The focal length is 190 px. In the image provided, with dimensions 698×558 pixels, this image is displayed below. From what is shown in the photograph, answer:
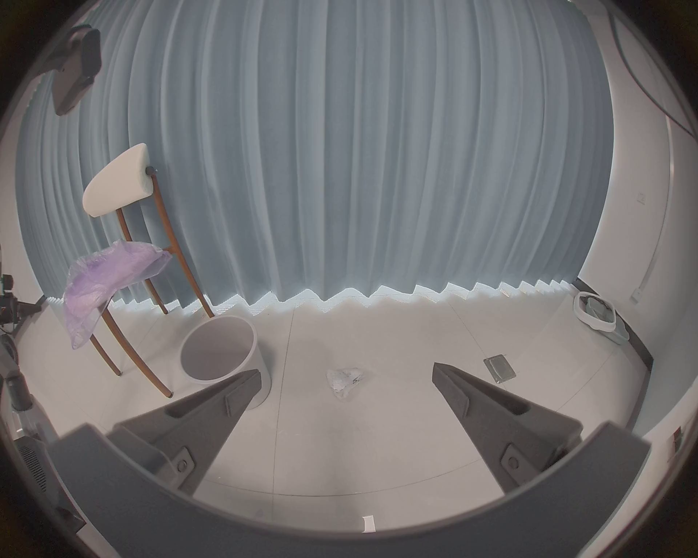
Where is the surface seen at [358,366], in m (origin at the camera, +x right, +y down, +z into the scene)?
(0.038, 0.296, 0.602)

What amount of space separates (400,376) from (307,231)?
650 mm

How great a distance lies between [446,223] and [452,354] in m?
0.515

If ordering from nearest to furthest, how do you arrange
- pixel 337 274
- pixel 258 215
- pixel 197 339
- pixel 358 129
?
pixel 197 339
pixel 358 129
pixel 258 215
pixel 337 274

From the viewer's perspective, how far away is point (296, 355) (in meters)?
0.649

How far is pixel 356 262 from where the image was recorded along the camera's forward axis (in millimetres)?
848

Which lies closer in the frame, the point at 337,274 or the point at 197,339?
the point at 197,339

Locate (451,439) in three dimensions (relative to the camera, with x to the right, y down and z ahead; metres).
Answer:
(0.288, 0.445, 0.378)

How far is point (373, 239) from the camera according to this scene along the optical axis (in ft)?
2.428

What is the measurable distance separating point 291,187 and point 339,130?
0.267 metres

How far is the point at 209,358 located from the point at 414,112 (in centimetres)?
102.5

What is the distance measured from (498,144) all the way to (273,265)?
104.2 centimetres

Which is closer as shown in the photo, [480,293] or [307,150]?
[307,150]

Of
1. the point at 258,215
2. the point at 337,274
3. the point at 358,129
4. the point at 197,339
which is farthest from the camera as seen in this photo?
the point at 337,274

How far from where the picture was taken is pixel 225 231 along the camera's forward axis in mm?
634

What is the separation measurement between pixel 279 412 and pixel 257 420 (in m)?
0.071

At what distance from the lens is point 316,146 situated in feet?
1.732

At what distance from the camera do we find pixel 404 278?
2.841 ft

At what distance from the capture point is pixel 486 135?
1.617ft

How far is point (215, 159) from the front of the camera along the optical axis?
0.493m

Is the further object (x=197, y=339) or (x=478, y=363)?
(x=478, y=363)

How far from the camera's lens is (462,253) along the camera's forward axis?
78.8 cm

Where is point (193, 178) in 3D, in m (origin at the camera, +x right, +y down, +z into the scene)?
(-0.597, -0.392, 0.545)
